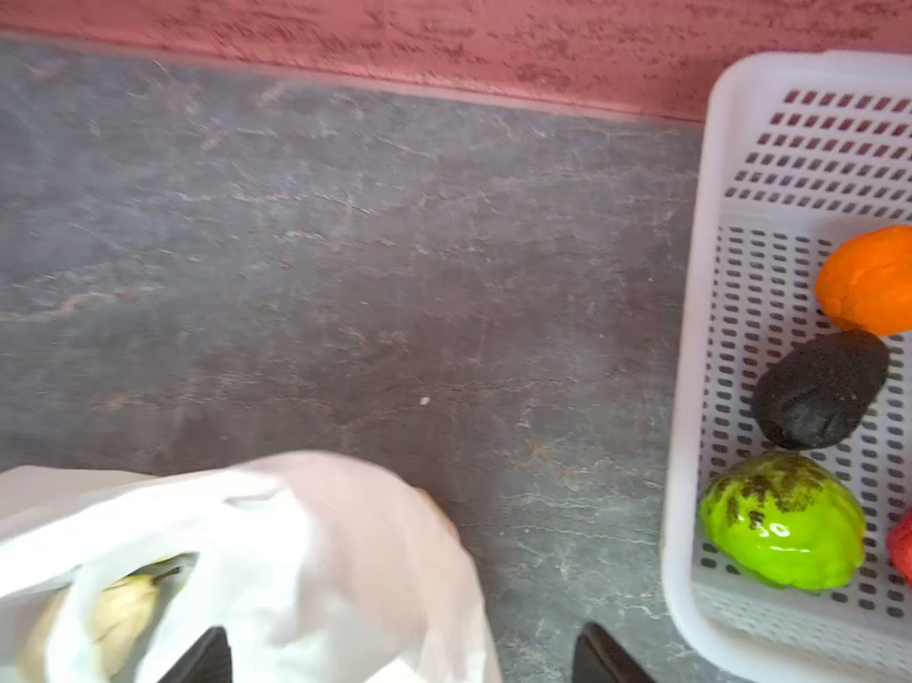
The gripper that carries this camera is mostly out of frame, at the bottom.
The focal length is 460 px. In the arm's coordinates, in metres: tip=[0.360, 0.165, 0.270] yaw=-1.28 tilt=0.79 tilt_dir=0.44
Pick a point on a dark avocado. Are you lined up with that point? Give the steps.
Dark avocado: pixel (820, 389)
Going straight down, the gripper lands at: (442, 580)
Offset right in the image ≈ 0.242 m
Offset up in the image ≈ 0.108 m
Image right, in the arm's axes = (cos(yaw), sin(yaw)) = (cos(-1.28), sin(-1.28)) = (0.287, -0.958)
Image up, in the arm's axes = (-sin(yaw), cos(yaw)) = (0.958, 0.287)
Move = offset right × image right + offset up × image up = 0.242 × (0.287, -0.958) + 0.108 × (0.958, 0.287) = (0.173, -0.201) m
Target = tip + move = (0.360, 0.165) + (0.173, -0.201) = (0.533, -0.036) m
Distance to move = √(0.173² + (-0.201)²) = 0.265 m
Lined up (within 0.02 m)? 0.265 ≥ 0.02, so no
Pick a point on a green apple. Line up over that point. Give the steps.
Green apple: pixel (781, 520)
Going straight down, the gripper lands at: (442, 580)
Offset right in the image ≈ 0.191 m
Offset up in the image ≈ 0.033 m
Image right, in the arm's axes = (cos(yaw), sin(yaw)) = (cos(-1.28), sin(-1.28)) = (0.287, -0.958)
Image up, in the arm's axes = (-sin(yaw), cos(yaw)) = (0.958, 0.287)
Move = offset right × image right + offset up × image up = 0.191 × (0.287, -0.958) + 0.033 × (0.958, 0.287) = (0.086, -0.174) m
Target = tip + move = (0.360, 0.165) + (0.086, -0.174) = (0.446, -0.009) m
Distance to move = √(0.086² + (-0.174)²) = 0.194 m
Already lined up (within 0.02 m)? 0.194 ≥ 0.02, so no
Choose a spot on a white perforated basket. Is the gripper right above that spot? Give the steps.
White perforated basket: pixel (690, 493)
Going straight down, the gripper lands at: (442, 580)
Offset right in the image ≈ 0.132 m
Offset up in the image ≈ 0.045 m
Image right, in the arm's axes = (cos(yaw), sin(yaw)) = (cos(-1.28), sin(-1.28)) = (0.287, -0.958)
Image up, in the arm's axes = (-sin(yaw), cos(yaw)) = (0.958, 0.287)
Move = offset right × image right + offset up × image up = 0.132 × (0.287, -0.958) + 0.045 × (0.958, 0.287) = (0.081, -0.114) m
Target = tip + move = (0.360, 0.165) + (0.081, -0.114) = (0.441, 0.051) m
Distance to move = √(0.081² + (-0.114)²) = 0.140 m
Lined up (within 0.02 m)? 0.140 ≥ 0.02, so no
